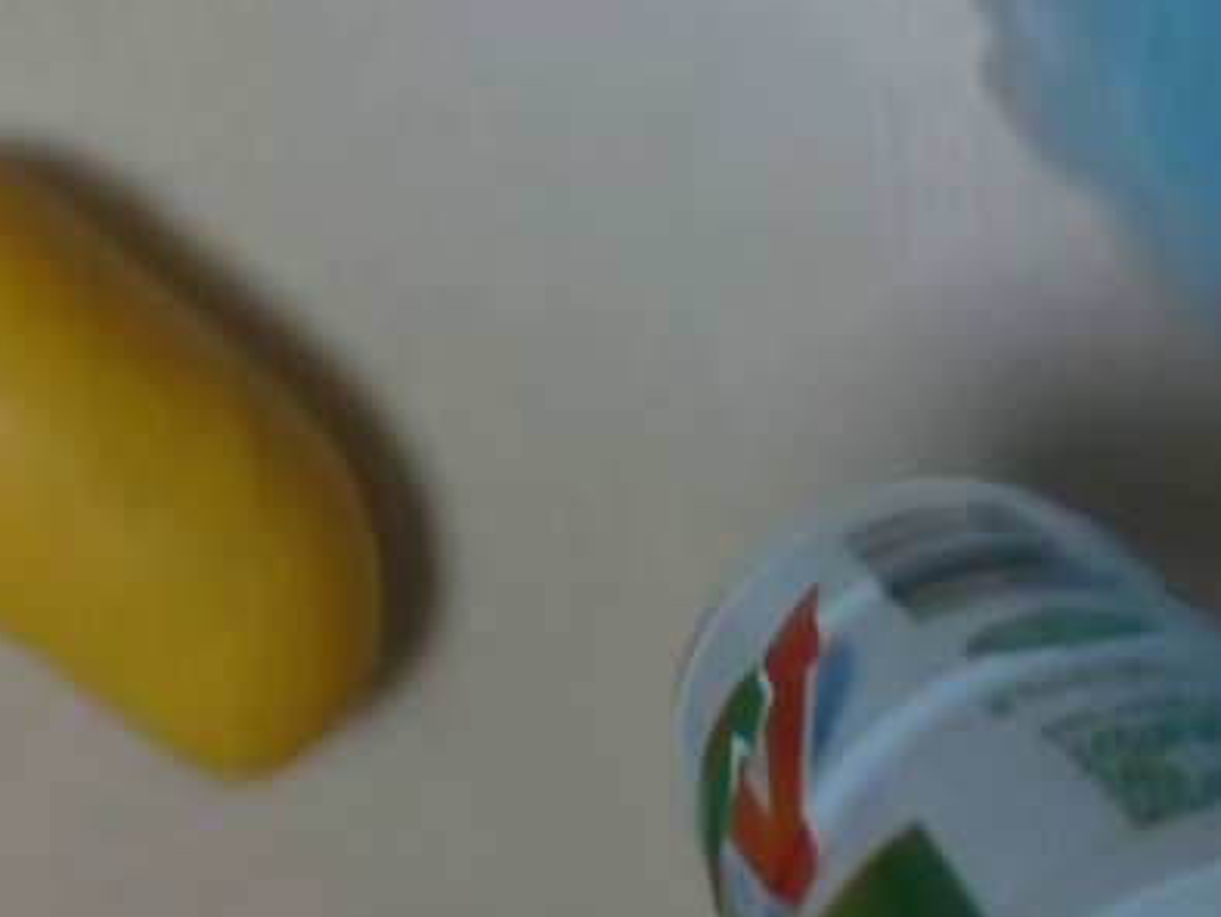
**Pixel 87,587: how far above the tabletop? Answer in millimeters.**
54 mm

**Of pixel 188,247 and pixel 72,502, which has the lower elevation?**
pixel 188,247

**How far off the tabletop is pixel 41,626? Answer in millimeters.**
49 mm

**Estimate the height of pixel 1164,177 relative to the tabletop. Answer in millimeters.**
62 mm

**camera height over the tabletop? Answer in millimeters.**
329 mm

